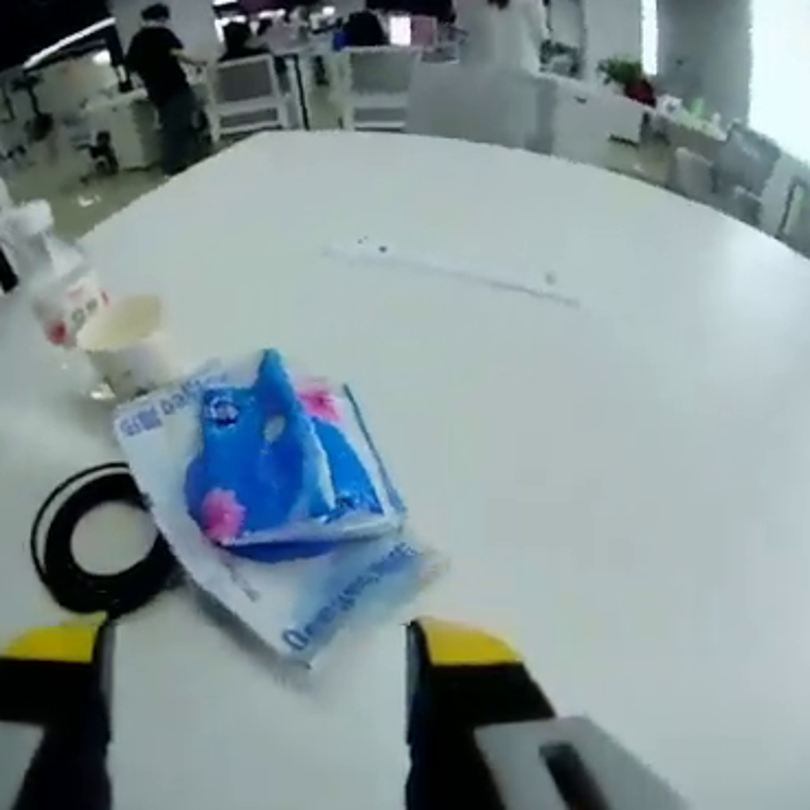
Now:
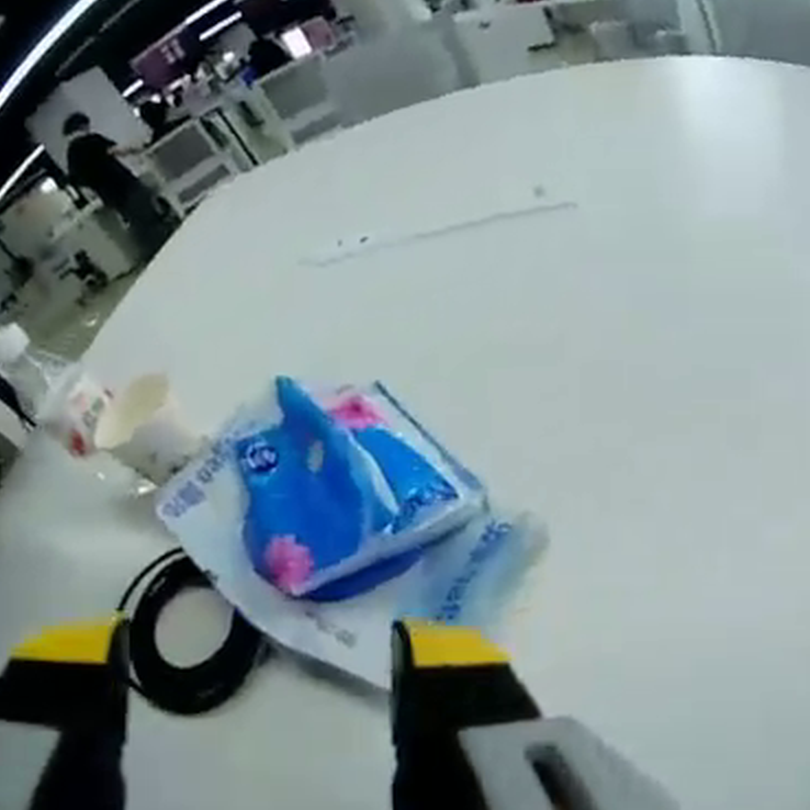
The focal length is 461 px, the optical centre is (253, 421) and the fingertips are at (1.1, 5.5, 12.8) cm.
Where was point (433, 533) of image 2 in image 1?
[352, 535]
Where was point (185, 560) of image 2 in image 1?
[124, 477]
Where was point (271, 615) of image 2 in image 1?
[193, 554]
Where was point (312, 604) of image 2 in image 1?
[231, 556]
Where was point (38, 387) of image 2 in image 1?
[38, 264]
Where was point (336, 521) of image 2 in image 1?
[274, 492]
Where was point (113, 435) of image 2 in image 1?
[97, 340]
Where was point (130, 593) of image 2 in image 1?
[59, 491]
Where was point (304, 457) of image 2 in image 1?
[263, 426]
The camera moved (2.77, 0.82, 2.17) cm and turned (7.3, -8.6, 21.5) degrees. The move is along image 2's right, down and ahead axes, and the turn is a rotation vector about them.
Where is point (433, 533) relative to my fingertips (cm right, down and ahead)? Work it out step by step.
Match in image 1: (352, 535)
Lens distortion: too large to triangulate
Depth by eye ≈ 19.5 cm
Right of the camera ≈ 8.2 cm
Down from the camera ≈ 5.1 cm
Offset = (right, down, depth) − fingertips = (8.2, 5.1, 19.5) − (1.1, 5.5, 12.8) = (7.1, -0.4, 6.7) cm
Between the fingers? no
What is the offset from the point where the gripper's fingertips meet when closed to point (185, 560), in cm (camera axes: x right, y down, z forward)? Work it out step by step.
Match in image 1: (124, 477)
Lens distortion: small
With the camera's turn undone = (124, 477) rotated by (-7.3, 8.6, -21.5) degrees = (232, 566)
Disparity in x = 232 − 185 = 47 px
Pixels from centre = 232 − 253 = -21 px
Depth = (focal length × move right − pixels from centre × move ahead) / disparity = (461 × 2.77 − (-21) × 2.17) / 47 = (1276.97 − (-45.57)) / 47 = 1322.54 / 47 = 28.1 cm
Right of the camera ≈ -4.4 cm
Down from the camera ≈ 8.8 cm
Offset = (right, down, depth) − fingertips = (-4.4, 8.8, 28.1) − (1.1, 5.5, 12.8) = (-5.5, 3.3, 15.3) cm
Between the fingers? no
